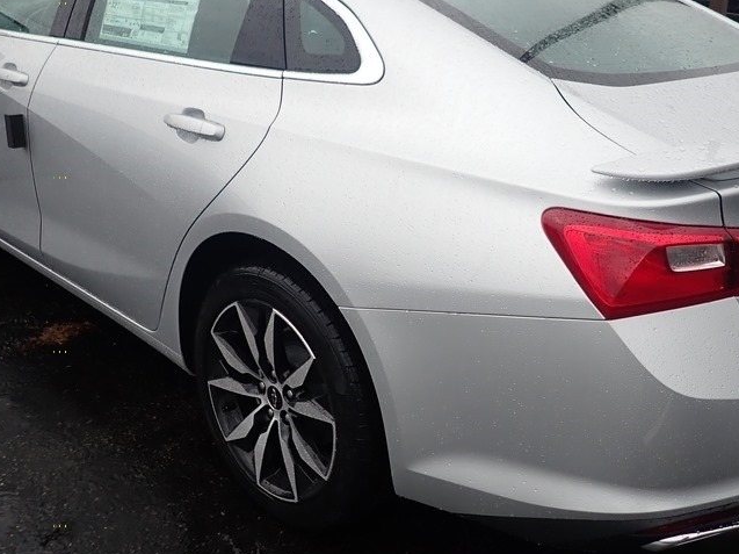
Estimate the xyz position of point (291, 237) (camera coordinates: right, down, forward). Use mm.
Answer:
(-184, -96, 2083)

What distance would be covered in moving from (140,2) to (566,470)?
199cm

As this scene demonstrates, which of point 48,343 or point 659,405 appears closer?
point 659,405

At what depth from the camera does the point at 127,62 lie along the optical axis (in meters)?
2.73

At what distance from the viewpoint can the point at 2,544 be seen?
2.37 metres

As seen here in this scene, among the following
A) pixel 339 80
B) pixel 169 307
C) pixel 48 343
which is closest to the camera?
pixel 339 80

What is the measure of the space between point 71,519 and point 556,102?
67.4 inches

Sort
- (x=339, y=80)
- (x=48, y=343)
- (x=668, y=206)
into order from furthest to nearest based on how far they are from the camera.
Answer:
(x=48, y=343)
(x=339, y=80)
(x=668, y=206)

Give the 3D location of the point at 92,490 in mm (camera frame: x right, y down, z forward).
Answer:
(-792, 608, 2583)

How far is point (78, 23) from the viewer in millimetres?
2978

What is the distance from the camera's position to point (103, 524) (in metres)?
2.45

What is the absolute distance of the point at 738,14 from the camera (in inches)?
657

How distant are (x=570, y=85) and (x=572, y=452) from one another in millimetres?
820

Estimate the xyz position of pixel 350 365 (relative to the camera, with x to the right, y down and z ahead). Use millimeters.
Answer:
(-42, 205, 2062)

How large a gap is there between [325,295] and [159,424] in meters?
1.11

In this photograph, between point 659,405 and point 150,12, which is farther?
point 150,12

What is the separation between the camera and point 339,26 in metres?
2.21

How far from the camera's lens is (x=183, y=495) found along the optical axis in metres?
2.58

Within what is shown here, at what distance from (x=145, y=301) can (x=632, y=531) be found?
161 cm

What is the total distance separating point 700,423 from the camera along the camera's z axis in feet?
5.51

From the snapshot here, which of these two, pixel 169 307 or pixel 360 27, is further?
pixel 169 307

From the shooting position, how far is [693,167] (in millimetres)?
1602

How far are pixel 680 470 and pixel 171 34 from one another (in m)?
1.91
